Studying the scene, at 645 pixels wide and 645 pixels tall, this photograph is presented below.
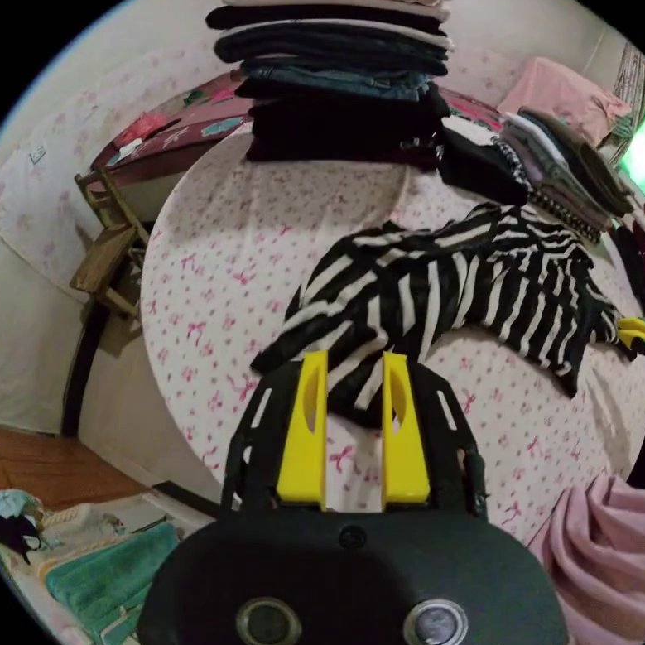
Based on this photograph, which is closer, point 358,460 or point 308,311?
point 358,460

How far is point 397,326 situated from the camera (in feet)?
0.829

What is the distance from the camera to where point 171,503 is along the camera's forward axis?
2.243 feet

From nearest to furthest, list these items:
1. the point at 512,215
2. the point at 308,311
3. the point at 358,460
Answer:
the point at 358,460 → the point at 308,311 → the point at 512,215

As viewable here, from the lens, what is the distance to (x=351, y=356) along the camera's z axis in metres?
0.242

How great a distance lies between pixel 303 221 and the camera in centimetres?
33.9

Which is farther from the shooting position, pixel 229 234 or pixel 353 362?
pixel 229 234

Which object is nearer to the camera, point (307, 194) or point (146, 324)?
point (146, 324)

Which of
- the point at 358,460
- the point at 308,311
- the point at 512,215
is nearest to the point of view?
the point at 358,460

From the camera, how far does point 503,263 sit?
0.288 meters

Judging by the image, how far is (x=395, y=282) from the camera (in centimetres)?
27.8

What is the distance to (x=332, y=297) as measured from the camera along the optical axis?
0.274 m

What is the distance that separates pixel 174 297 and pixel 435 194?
463 millimetres

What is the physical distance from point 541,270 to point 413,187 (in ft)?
0.912

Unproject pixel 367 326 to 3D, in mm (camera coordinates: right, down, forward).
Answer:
(48, 4, 247)

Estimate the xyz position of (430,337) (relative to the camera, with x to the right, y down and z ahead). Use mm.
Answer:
(121, 14, 243)

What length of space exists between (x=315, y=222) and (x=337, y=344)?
201mm

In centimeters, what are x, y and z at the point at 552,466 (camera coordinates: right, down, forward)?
(29.9, 18.0, 16.5)

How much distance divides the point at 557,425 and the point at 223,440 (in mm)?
427

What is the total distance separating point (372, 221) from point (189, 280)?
0.278 metres

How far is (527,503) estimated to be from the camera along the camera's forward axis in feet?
0.494

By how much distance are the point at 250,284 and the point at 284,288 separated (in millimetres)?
46

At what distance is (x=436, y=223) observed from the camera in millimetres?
338
